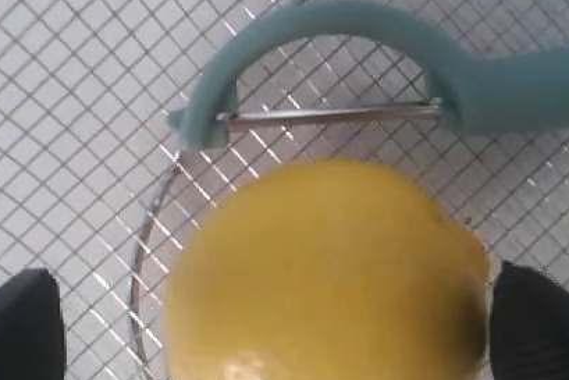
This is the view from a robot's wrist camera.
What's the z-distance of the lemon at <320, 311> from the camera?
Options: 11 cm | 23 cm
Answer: 11 cm
